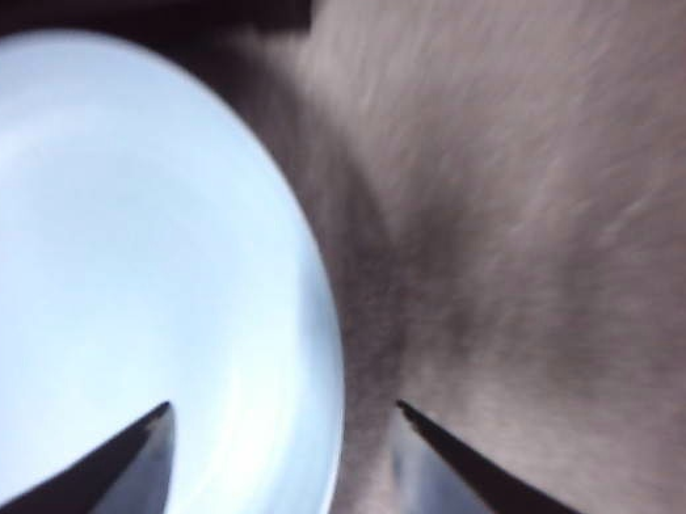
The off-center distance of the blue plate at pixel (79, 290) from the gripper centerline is seventy-four millimetres left.
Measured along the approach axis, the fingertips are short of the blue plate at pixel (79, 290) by eighty-seven millimetres.
